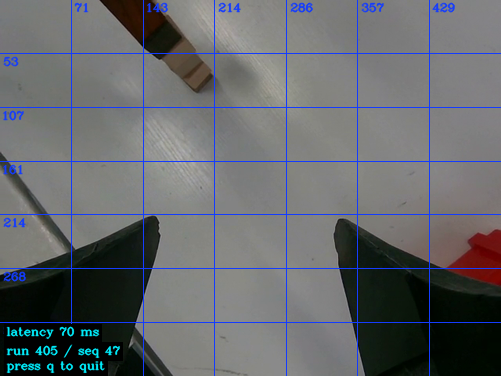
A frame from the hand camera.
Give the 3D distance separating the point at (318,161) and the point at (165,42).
About 20.6 centimetres.
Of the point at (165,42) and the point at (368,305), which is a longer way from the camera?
The point at (165,42).
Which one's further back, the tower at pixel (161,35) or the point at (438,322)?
The tower at pixel (161,35).
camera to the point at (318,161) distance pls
About 36.6 centimetres.
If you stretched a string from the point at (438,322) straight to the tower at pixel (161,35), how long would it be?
About 27.4 centimetres.
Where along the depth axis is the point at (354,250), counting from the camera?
About 11.9 centimetres.
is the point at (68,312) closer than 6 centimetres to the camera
No.
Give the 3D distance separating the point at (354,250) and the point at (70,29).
About 46.3 centimetres.
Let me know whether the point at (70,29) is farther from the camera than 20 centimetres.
Yes.
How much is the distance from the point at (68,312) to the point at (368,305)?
About 9.1 centimetres.
